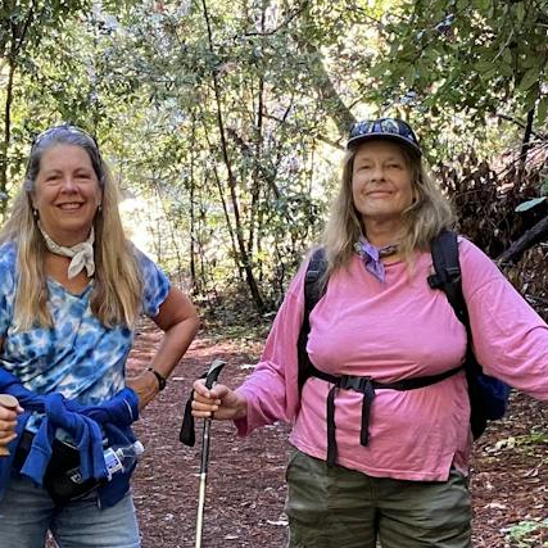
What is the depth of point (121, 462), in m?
3.289
